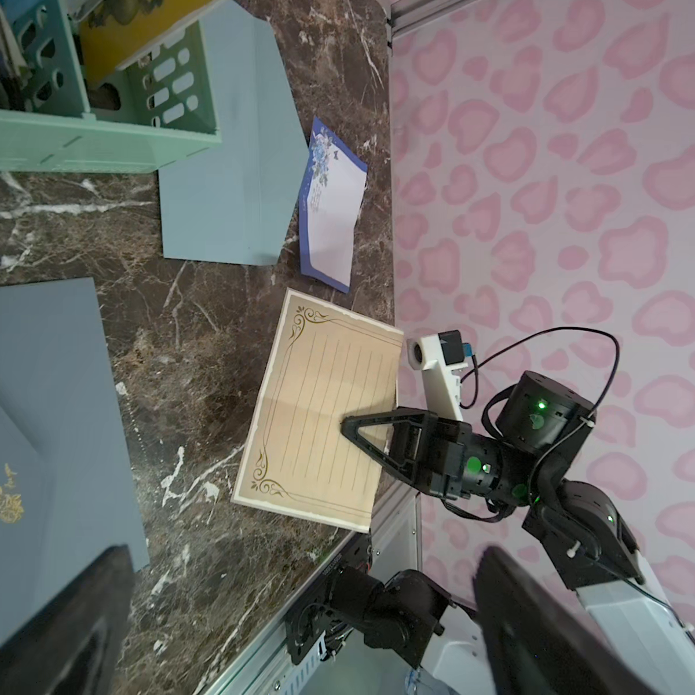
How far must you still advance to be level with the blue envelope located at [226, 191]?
12.4 inches.
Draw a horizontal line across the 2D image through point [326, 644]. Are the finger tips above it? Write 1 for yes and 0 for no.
1.
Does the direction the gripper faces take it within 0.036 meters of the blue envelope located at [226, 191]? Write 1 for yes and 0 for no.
0
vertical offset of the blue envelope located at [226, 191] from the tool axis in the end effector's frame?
Up 1.8 inches.
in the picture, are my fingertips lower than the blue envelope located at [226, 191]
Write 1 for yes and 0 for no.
1.
